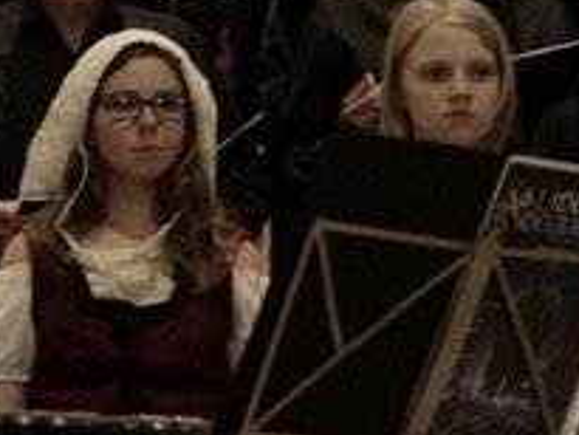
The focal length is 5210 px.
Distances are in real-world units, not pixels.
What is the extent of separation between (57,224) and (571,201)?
6.29ft

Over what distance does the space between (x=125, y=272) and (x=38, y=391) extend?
221mm

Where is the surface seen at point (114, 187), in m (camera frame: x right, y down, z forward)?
(-0.27, -0.05, 7.93)

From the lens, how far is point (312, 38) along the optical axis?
29.6 feet

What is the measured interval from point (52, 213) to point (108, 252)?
16cm

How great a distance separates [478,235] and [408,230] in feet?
0.39

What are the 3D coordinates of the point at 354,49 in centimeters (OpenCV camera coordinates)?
(11, -29, 893)

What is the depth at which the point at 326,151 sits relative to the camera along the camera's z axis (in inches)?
223

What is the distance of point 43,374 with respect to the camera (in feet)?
25.3

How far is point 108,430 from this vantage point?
5583 mm

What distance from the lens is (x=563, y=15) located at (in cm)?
946

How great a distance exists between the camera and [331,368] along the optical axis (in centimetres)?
574

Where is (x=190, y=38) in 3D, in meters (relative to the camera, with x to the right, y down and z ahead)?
(-0.16, -0.30, 8.68)

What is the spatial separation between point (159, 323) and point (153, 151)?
0.95 feet

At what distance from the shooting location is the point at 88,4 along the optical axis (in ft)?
28.8

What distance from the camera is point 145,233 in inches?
311

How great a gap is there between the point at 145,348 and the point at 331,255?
2003 millimetres

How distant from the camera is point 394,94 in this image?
810 cm
